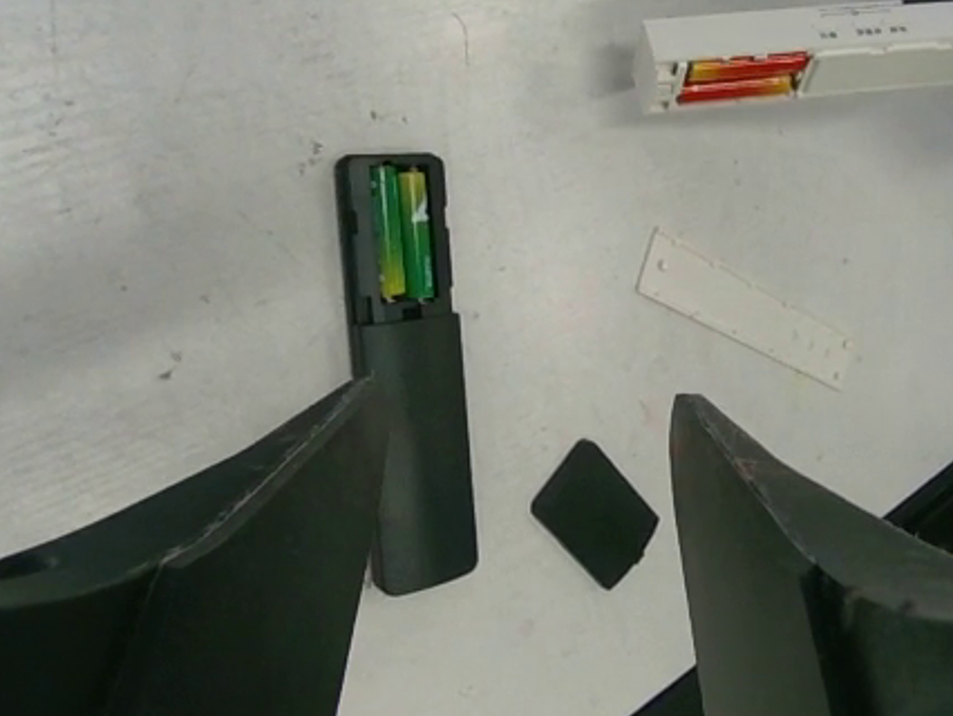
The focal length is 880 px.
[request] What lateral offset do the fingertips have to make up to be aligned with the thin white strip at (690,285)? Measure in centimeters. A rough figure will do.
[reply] Best guess: 6 cm right.
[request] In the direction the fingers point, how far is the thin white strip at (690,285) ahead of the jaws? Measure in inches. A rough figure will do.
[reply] Estimated 7 in.
